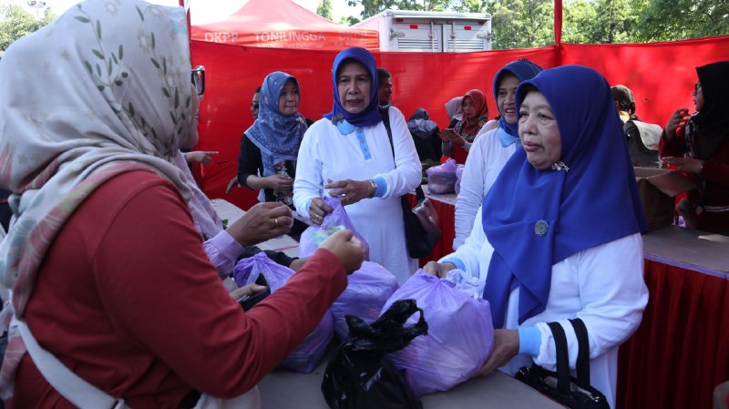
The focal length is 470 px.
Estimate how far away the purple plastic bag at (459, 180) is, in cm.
434.0
